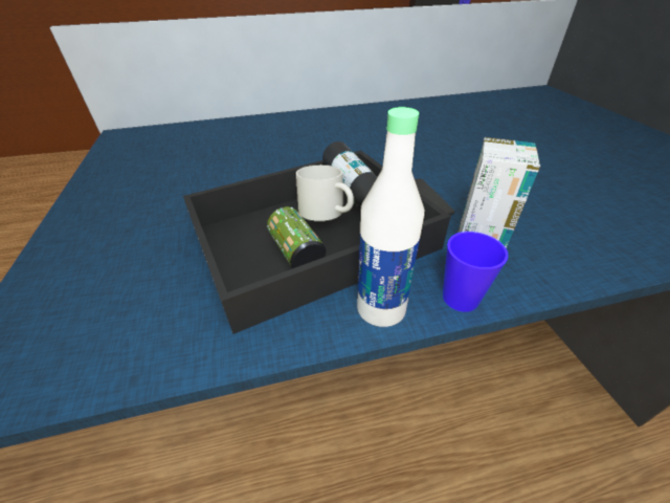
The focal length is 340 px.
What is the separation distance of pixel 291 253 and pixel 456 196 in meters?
0.43

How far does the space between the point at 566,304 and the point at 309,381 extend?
3.588 ft

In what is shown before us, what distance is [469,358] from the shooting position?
1482mm

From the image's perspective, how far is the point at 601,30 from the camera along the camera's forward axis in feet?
3.76

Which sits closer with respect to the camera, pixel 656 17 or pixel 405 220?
pixel 405 220

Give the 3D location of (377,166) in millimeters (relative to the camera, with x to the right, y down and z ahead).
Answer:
(91, -183, 735)

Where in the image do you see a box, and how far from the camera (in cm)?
(499, 188), 50.0 cm

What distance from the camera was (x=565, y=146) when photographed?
96.3 cm

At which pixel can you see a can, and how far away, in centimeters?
[294, 237], 57.0 centimeters

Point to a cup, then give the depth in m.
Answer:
(467, 278), 0.475 m

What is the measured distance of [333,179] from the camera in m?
0.59

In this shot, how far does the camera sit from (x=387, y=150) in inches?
14.25

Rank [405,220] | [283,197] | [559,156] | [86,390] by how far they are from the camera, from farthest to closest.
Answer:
[559,156] > [283,197] > [86,390] > [405,220]

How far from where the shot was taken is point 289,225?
23.31 inches

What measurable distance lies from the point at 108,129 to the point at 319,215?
36.43 inches

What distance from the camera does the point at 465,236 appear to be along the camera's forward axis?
0.51m

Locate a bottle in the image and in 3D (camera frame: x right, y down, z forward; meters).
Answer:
(391, 227), at (0.064, -0.027, 0.391)

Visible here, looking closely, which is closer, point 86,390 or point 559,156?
point 86,390

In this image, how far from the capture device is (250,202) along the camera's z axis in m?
0.72

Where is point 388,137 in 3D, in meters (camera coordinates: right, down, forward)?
(0.056, -0.117, 0.354)

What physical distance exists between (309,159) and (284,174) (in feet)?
0.74
